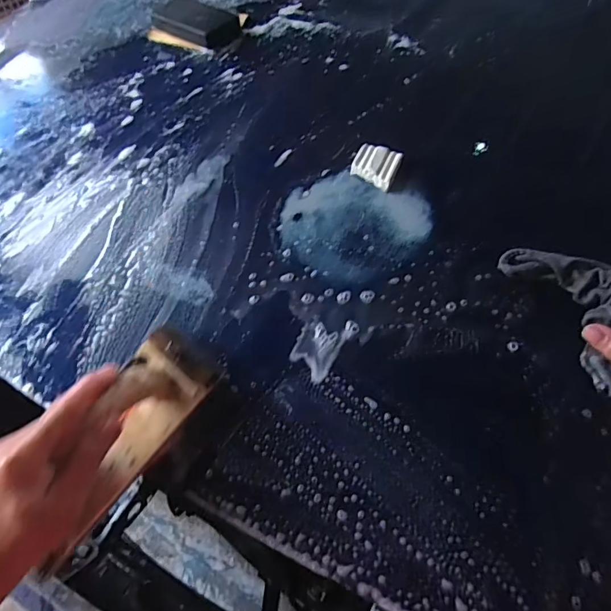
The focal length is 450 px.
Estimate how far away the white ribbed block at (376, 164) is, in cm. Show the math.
Opposite edges: (354, 156), (395, 174)
Physical span ≈ 5.2 cm
Apparent span = √((395 - 354)² + (174 - 156)²) = 45 px
Depth = focal length · physical span / apparent span = 450 · 5.2 / 45 = 52.0 cm
